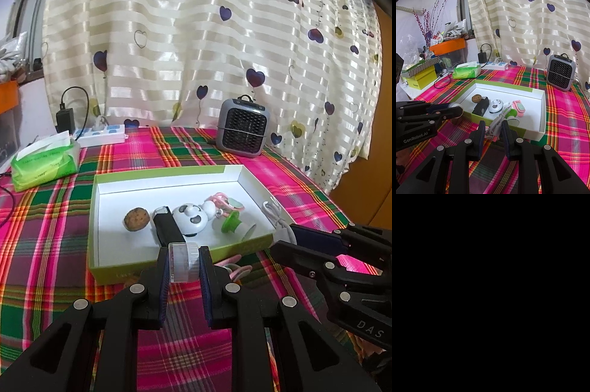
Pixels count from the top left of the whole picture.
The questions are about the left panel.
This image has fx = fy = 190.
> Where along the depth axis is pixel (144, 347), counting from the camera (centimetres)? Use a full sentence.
The distance from the camera to pixel (144, 347) is 11.2 cm.
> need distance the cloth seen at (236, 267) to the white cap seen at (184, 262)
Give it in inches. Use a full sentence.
Measured point to point, the cloth seen at (236, 267) and the white cap seen at (184, 262) are 3.7 in apart.
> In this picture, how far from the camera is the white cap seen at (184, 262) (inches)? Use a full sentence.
Measured from the camera, the white cap seen at (184, 262) is 4.3 in away.
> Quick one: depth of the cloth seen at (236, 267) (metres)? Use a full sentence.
Seen from the camera, the cloth seen at (236, 267) lies at a depth of 0.180 m.
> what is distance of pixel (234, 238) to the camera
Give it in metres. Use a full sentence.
The distance from the camera to pixel (234, 238) is 0.227 m.
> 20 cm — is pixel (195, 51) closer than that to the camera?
nope
